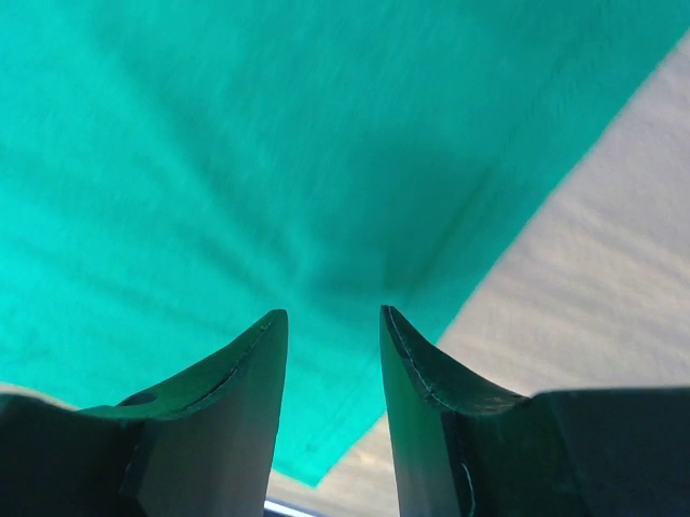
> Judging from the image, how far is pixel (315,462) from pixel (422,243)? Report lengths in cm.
20.0
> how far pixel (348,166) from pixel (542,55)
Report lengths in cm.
5.9
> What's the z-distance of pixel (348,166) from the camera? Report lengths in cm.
13.2
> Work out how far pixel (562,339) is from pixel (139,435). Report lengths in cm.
16.3
